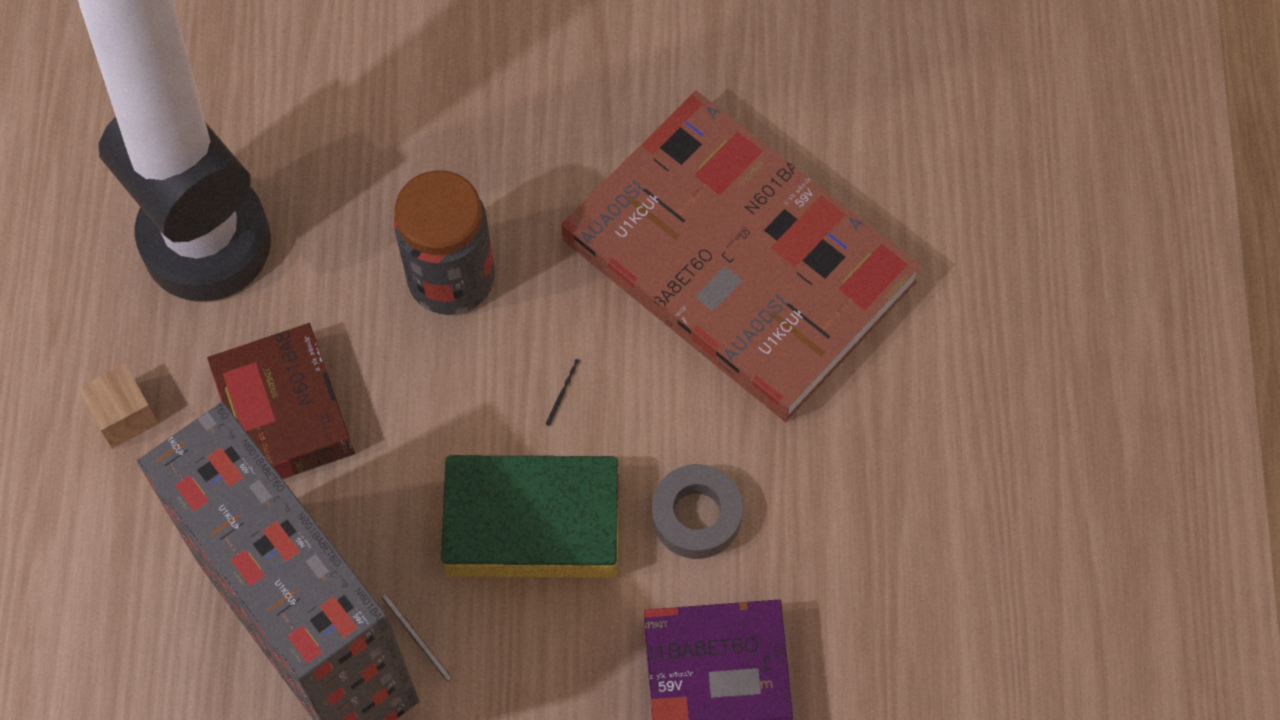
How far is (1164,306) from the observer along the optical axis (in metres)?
1.628

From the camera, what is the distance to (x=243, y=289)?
1.639m

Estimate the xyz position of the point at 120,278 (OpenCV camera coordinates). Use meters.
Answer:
(-0.364, -0.057, 1.643)

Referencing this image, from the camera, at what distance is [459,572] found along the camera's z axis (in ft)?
5.075

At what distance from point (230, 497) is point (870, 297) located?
0.477m

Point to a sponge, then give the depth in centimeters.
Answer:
(530, 516), 153.8 centimeters

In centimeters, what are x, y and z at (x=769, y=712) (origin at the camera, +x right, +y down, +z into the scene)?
(8.2, 22.4, 149.0)

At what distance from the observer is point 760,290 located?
160.5cm

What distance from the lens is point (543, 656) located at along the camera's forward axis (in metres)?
1.535

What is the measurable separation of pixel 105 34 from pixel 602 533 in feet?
1.483

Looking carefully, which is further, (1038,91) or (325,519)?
(1038,91)

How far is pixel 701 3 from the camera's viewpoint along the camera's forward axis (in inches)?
67.90

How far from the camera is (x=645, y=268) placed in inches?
63.48

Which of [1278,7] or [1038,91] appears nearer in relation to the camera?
[1038,91]

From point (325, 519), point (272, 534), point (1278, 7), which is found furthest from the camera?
point (1278, 7)

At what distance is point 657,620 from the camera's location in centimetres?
151.4

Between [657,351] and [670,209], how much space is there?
0.328 feet

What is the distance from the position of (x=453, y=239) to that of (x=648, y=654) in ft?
0.976
